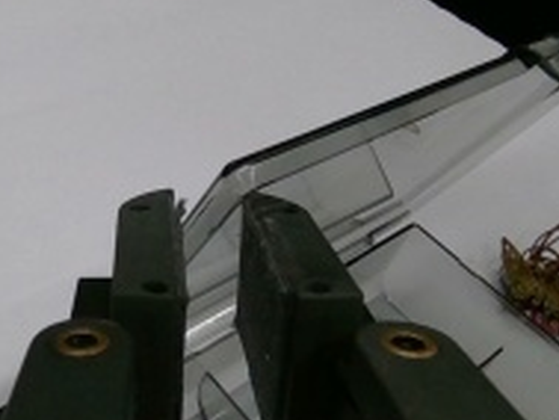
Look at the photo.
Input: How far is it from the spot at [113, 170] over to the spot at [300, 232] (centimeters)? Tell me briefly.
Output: The spot at [113, 170] and the spot at [300, 232] are 26.4 centimeters apart.
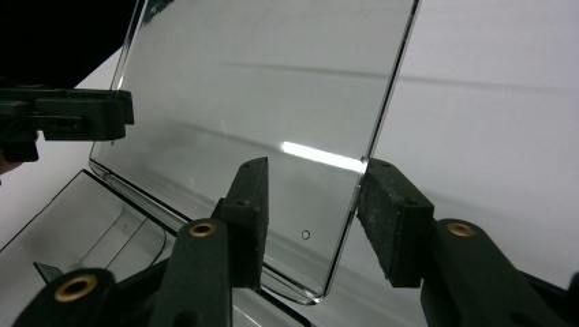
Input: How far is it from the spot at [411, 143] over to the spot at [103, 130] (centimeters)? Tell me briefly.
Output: The spot at [411, 143] and the spot at [103, 130] are 17.1 centimeters apart.
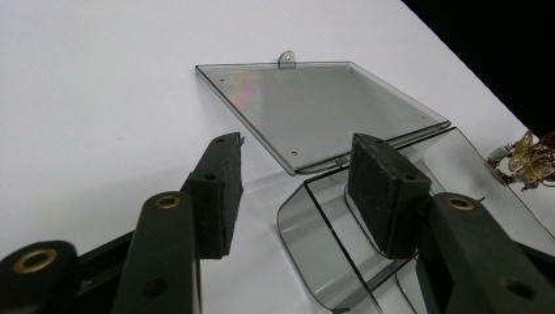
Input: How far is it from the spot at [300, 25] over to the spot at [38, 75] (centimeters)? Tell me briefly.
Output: The spot at [300, 25] and the spot at [38, 75] are 25.3 centimeters apart.
